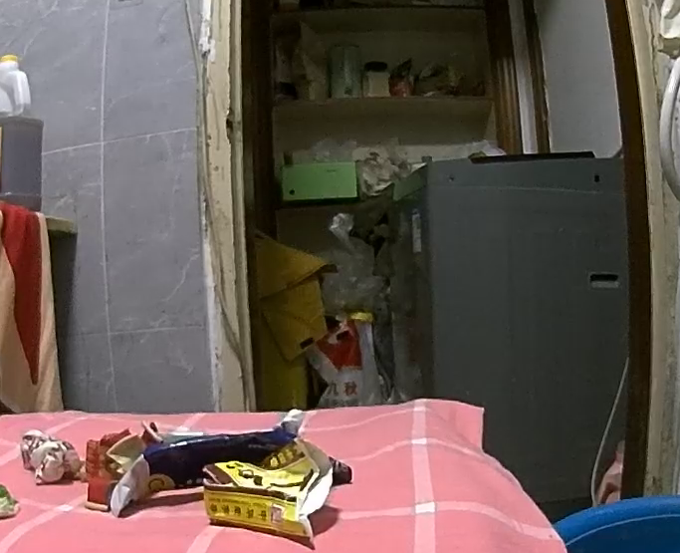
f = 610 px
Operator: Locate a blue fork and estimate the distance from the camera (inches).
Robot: The camera can't see the blue fork from here.
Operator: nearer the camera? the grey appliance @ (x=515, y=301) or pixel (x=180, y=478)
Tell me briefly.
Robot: Should be pixel (x=180, y=478).
